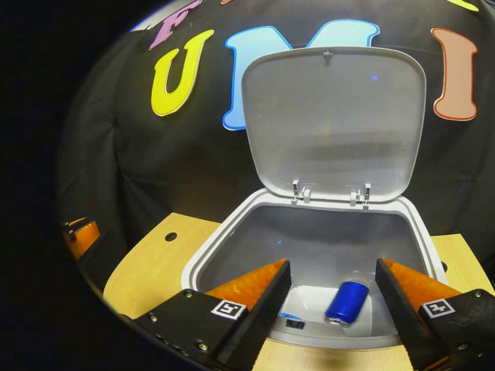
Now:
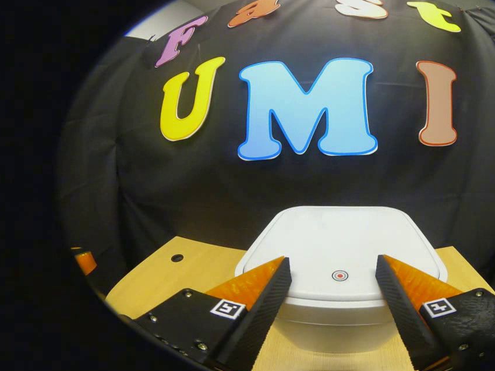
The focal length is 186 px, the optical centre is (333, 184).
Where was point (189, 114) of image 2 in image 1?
[177, 88]
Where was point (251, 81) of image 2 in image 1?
[237, 47]
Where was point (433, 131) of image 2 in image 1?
[450, 103]
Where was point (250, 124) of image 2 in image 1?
[235, 92]
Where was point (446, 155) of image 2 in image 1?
[463, 132]
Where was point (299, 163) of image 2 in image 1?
hidden
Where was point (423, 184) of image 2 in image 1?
[434, 163]
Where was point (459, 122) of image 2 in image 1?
[479, 98]
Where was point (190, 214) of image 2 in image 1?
[183, 191]
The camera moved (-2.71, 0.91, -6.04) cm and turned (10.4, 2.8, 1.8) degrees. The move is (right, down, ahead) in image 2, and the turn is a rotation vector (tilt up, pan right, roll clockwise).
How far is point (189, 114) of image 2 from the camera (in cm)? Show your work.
In image 1: (177, 88)
Lens distortion: too large to triangulate
Depth ≈ 39.0 cm
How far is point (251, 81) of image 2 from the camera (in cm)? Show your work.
In image 1: (237, 47)
Lens distortion: too large to triangulate
Depth ≈ 37.1 cm
